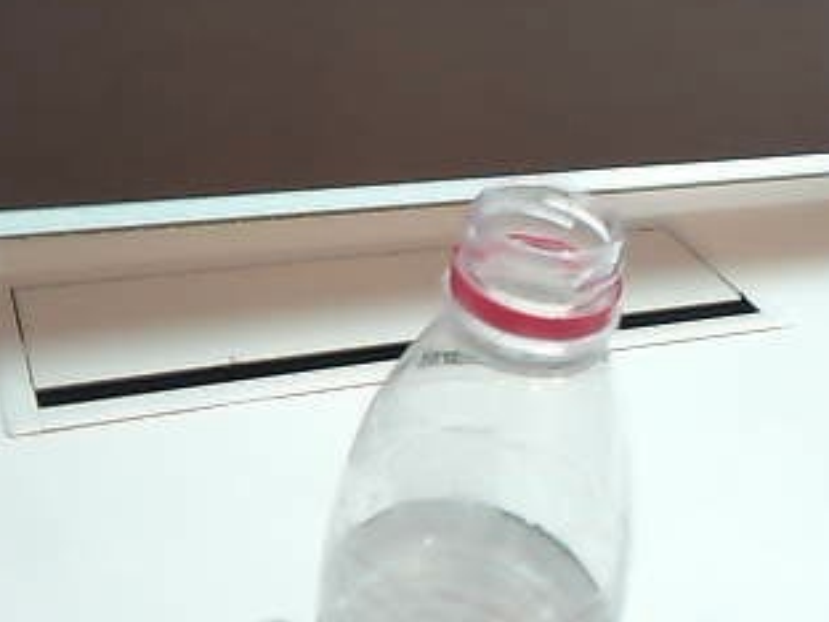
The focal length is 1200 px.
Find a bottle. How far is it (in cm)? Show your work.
Pixel: (479, 530)
Edges: (341, 492), (626, 533)
Size in the image = √((626 - 341)² + (533 - 492)²) = 288 px
True size ≈ 5.7 cm
Depth = focal length × true size / size in the image = 1200 × 5.7 / 288 = 23.8 cm
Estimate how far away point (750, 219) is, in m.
0.748
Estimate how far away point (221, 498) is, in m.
0.466
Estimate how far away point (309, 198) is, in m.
0.686
